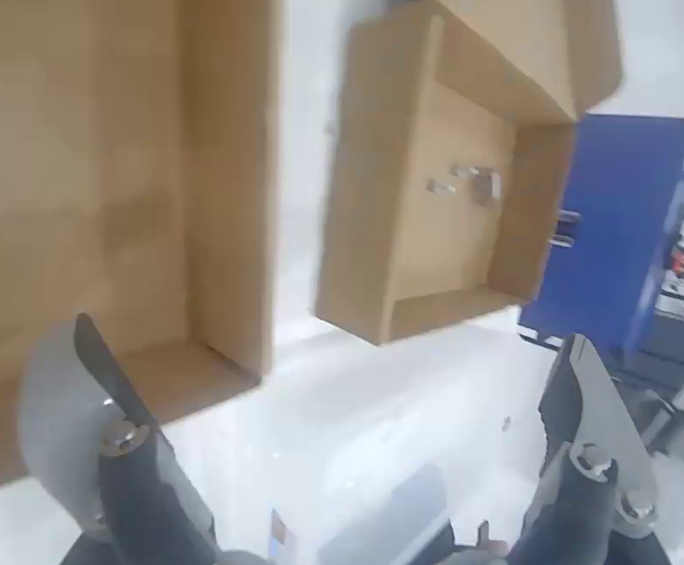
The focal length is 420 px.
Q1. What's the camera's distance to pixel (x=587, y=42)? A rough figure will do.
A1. 46 centimetres

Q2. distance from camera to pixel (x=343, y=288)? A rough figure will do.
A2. 31 centimetres

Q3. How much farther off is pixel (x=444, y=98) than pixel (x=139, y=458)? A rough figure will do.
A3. 31 centimetres

